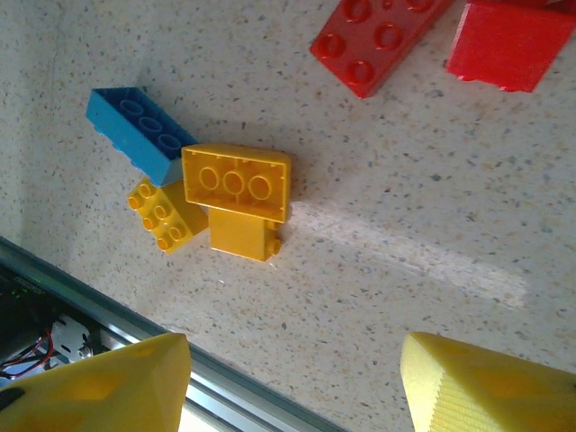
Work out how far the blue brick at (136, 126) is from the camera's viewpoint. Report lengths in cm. 20cm
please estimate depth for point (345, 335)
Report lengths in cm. 22cm
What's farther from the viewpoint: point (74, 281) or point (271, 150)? Point (74, 281)
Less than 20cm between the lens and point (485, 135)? Yes
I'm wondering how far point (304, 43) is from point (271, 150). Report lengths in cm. 5cm
